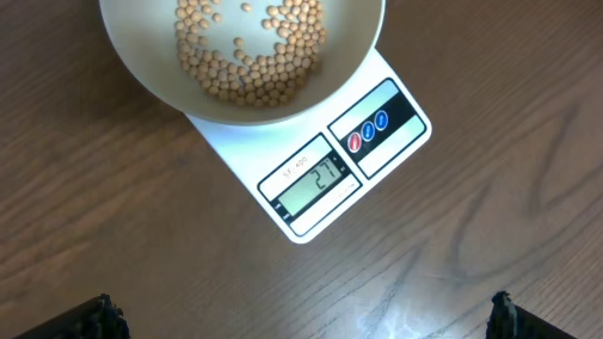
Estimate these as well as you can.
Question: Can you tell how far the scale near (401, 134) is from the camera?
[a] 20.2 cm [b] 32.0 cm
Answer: [b] 32.0 cm

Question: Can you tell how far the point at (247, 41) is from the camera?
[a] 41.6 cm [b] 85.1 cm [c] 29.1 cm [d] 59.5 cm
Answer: [c] 29.1 cm

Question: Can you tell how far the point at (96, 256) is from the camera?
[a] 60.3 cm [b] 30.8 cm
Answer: [b] 30.8 cm

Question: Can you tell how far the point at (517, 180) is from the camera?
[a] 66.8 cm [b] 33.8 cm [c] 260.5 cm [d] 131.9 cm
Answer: [b] 33.8 cm

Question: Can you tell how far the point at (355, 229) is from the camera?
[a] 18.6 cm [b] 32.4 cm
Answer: [b] 32.4 cm

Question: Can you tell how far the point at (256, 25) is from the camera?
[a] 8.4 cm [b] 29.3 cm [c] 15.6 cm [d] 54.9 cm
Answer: [b] 29.3 cm

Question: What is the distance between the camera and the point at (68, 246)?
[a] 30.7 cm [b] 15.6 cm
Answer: [a] 30.7 cm

